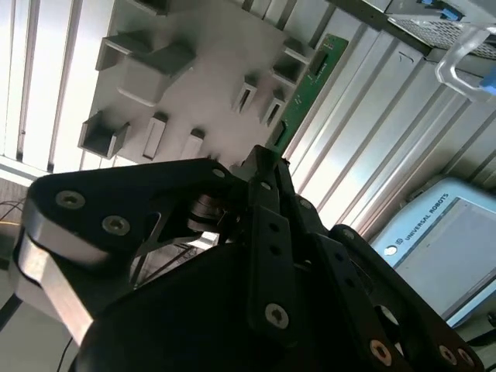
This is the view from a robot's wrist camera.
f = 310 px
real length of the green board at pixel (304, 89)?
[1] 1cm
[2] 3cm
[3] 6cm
[3] 6cm
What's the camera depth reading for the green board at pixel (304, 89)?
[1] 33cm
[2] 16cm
[2] 16cm
